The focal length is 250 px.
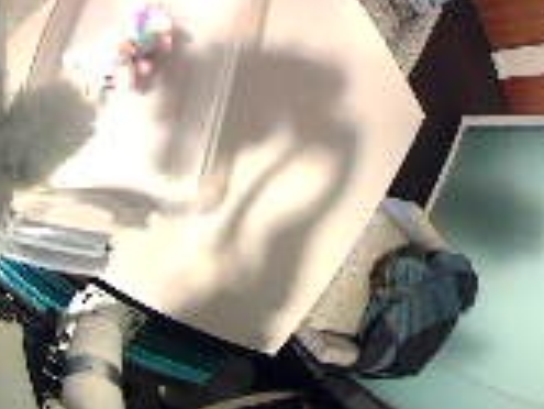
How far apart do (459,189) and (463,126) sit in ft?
2.779

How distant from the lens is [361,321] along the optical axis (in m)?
1.284

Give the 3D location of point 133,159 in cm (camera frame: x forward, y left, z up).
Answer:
(33.2, 20.5, 5.7)

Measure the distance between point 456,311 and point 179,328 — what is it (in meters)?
1.339

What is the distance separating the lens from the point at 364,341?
120.1 centimetres

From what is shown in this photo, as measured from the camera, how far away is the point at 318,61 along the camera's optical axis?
0.458 metres

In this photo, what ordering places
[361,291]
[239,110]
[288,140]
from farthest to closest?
[361,291] → [288,140] → [239,110]

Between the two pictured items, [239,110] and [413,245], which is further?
[413,245]

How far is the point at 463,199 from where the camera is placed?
6.440 feet

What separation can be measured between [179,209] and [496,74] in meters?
5.306

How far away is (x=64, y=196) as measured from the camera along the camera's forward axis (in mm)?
258

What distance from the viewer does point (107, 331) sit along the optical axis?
1.322ft

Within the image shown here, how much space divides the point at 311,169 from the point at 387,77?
1.158 feet

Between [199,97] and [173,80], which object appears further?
[173,80]

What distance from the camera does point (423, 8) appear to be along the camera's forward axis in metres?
0.881

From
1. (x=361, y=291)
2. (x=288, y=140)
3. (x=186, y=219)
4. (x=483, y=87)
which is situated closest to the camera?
(x=186, y=219)

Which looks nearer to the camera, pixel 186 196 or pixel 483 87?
pixel 186 196

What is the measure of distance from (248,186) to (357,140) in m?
0.294

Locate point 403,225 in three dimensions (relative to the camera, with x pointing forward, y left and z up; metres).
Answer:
(1.182, -0.668, -0.134)

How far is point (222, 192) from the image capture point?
1.441ft

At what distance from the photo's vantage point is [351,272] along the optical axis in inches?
44.81

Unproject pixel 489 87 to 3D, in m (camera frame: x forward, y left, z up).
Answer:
(2.749, -3.521, 1.648)

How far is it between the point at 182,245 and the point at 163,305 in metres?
0.127
